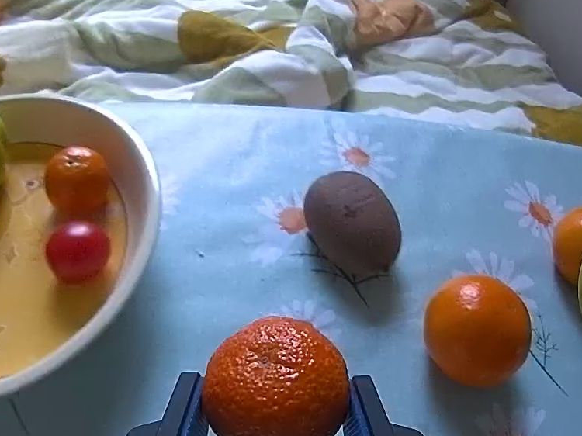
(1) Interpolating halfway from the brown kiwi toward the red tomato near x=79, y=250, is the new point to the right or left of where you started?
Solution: left
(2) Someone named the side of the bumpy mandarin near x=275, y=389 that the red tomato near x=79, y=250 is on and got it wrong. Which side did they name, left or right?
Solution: right
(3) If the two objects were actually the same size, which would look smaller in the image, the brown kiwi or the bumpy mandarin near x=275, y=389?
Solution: the brown kiwi
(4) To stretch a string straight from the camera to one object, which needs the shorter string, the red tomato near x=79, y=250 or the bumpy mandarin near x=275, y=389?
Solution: the bumpy mandarin
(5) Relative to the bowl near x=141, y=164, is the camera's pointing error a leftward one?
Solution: no
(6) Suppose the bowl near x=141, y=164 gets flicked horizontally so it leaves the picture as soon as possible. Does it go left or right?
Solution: left
